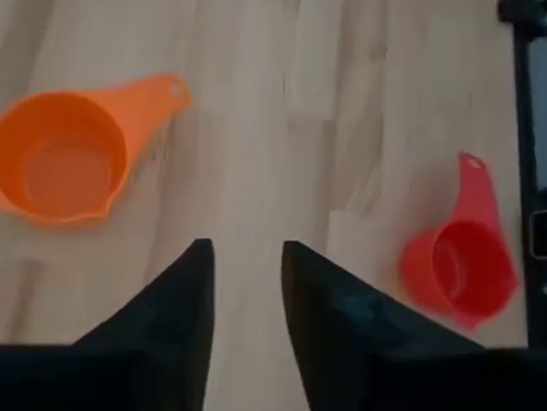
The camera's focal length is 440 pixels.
Operator: Does the red measuring cup seen at (460, 280) lie left or right of the jaws?
Robot: right
Operator: What lateral correction lines the TCP up with the orange cup seen at (68, 138)?
Robot: left 11.8 cm
Operator: Could you estimate how far the orange cup seen at (68, 138) is from the camera?
Robot: 32.0 cm
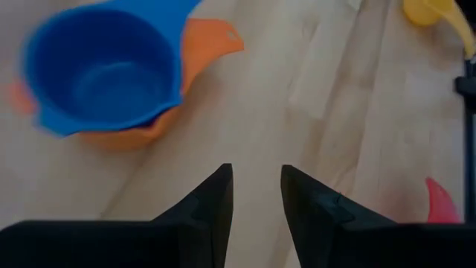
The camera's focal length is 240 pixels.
Operator: Does the blue measuring cup seen at (103, 60) lie left or right of the jaws?
Robot: left
Operator: What lateral correction lines the TCP up with the orange cup seen at (212, 40)?
Robot: left 3.0 cm
Operator: Could you estimate how far the blue measuring cup seen at (103, 60) is from the camera?
Robot: 16.8 cm
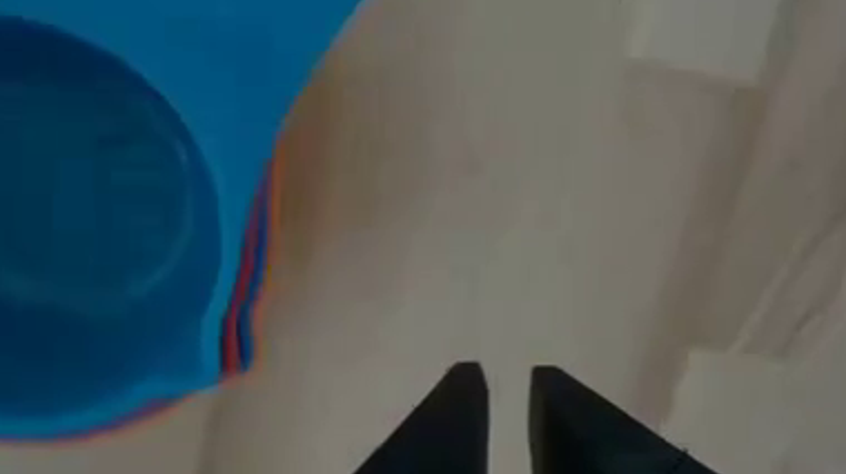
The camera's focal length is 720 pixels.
Operator: Does the light blue cup seen at (12, 127) lie left or right of the jaws?
Robot: left
Operator: Could you estimate how far the light blue cup seen at (12, 127) is from the camera?
Robot: 13.7 cm
